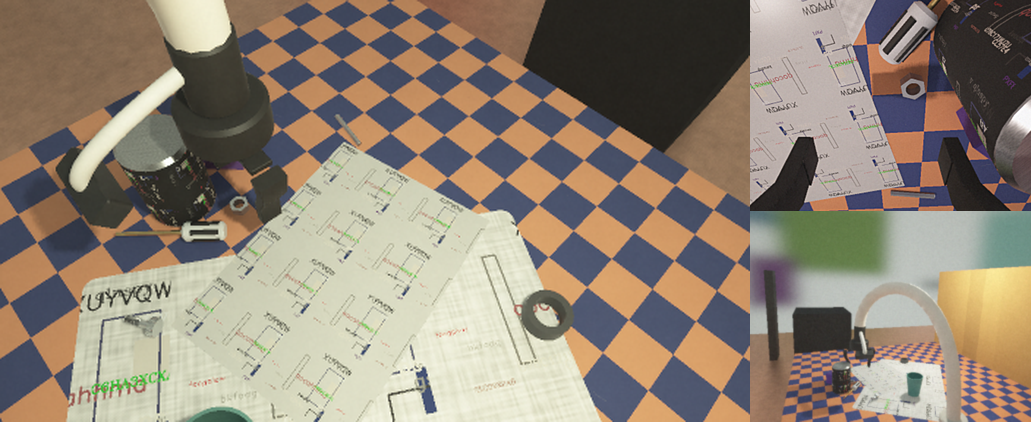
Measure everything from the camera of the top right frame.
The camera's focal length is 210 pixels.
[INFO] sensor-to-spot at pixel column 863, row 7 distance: 14.3cm
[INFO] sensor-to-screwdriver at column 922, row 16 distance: 12.9cm
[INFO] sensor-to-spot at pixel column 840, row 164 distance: 25.3cm
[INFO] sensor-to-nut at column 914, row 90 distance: 18.7cm
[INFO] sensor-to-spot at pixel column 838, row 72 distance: 17.5cm
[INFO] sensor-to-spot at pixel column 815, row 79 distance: 17.9cm
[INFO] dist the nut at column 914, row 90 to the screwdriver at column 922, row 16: 7.3cm
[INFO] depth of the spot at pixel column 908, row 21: 13.2cm
